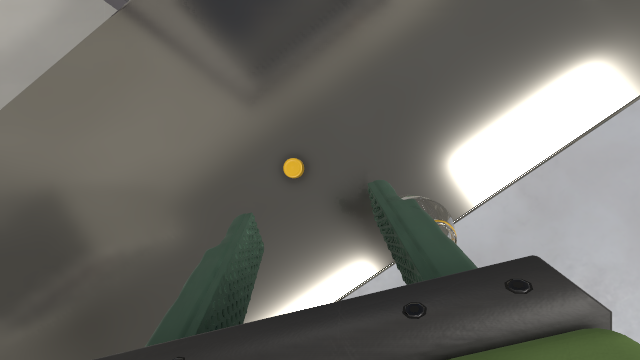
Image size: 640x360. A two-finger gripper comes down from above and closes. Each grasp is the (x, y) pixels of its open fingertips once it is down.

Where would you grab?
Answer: [[290, 184], [298, 152]]

